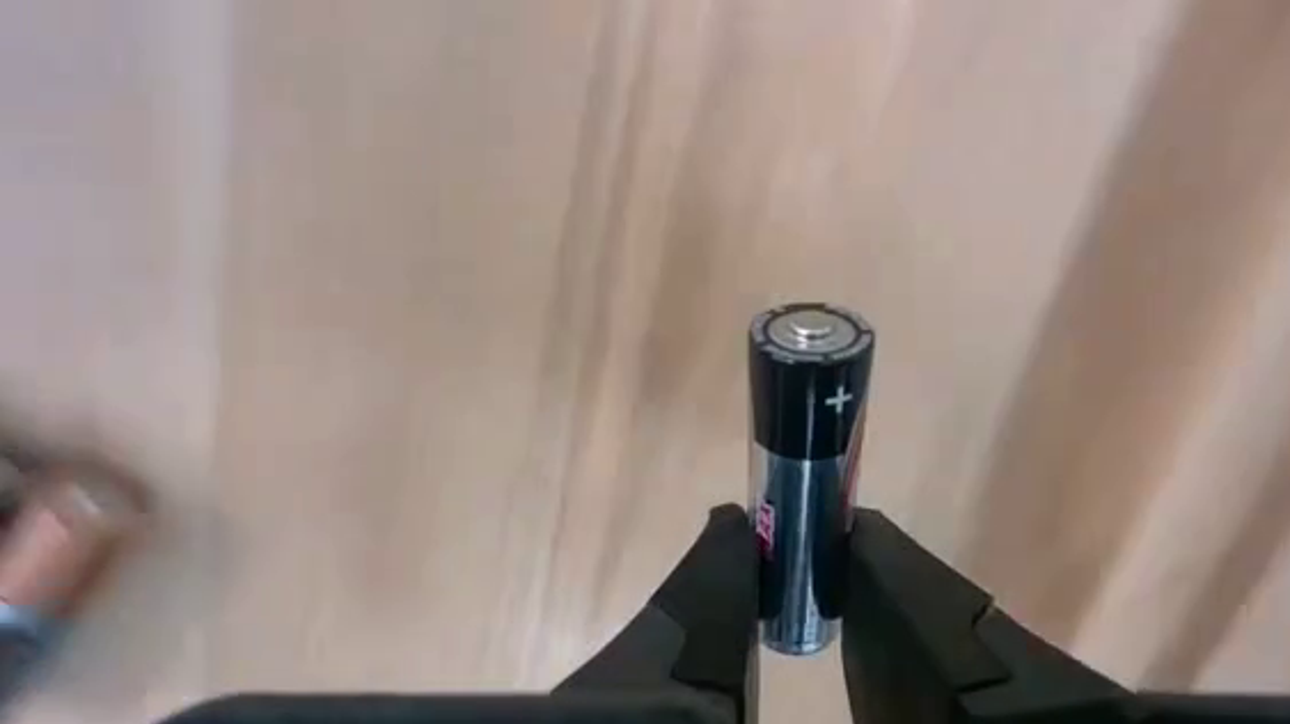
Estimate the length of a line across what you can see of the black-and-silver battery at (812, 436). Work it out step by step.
Real size ≈ 4.4 cm
Edge pixels: (812, 303), (812, 651)
Size in the image = 651 − 303 = 348 px
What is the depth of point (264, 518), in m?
0.126
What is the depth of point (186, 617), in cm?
13.0
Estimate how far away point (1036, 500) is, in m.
0.157
